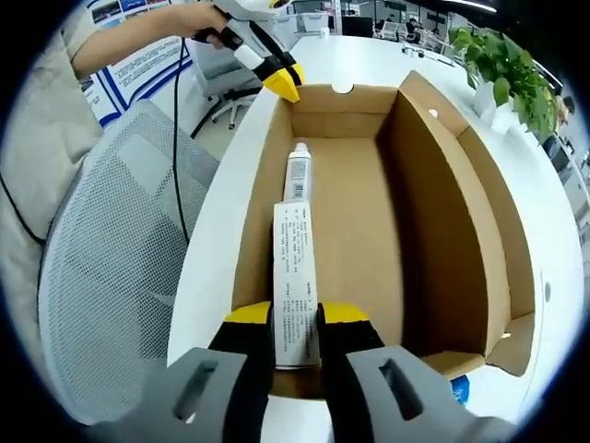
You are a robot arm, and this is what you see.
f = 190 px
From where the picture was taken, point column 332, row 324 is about 8.4 cm away.
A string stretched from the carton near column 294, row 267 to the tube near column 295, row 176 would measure 10.9 cm.
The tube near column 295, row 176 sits 20.0 cm from the camera.
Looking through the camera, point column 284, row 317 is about 10.6 cm away.
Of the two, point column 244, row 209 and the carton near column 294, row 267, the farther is point column 244, row 209.
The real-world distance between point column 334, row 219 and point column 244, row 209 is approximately 10.5 cm.
